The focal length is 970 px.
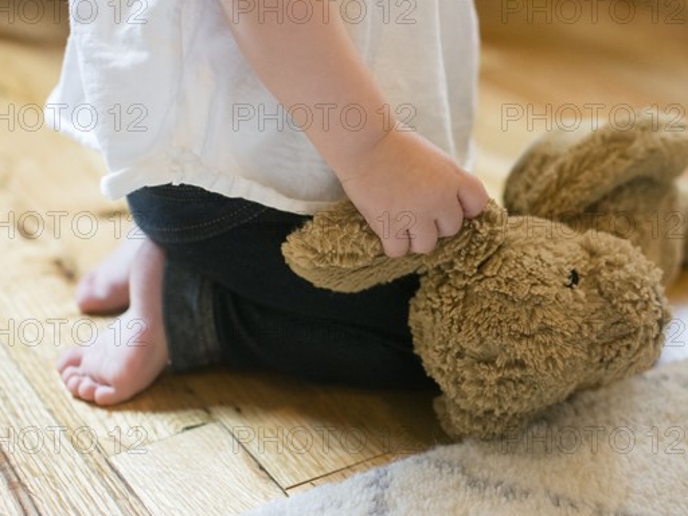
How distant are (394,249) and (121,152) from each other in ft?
0.68

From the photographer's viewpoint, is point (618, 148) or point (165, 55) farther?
point (618, 148)

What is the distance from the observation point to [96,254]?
37.9 inches

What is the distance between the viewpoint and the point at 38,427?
2.38 feet

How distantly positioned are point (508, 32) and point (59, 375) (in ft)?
3.85

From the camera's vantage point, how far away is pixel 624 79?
151cm

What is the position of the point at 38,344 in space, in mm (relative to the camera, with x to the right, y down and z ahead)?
(-258, 73, 825)

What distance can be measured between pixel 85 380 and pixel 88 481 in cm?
11

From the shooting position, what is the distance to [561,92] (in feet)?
4.76

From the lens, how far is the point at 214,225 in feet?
2.49

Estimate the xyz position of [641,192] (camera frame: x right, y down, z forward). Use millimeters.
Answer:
(254, -56, 826)

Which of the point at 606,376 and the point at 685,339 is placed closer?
the point at 606,376

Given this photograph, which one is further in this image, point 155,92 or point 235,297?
point 235,297

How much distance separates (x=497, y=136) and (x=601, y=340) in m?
0.64

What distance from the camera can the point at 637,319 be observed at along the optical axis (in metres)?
0.66

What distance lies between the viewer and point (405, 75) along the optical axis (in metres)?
0.73

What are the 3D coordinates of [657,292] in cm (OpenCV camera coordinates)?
(22, 2, 68)

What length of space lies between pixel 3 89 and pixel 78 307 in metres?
0.61

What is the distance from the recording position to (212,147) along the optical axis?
70 centimetres

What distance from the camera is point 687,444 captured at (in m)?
0.71

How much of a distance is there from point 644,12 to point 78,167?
45.0 inches
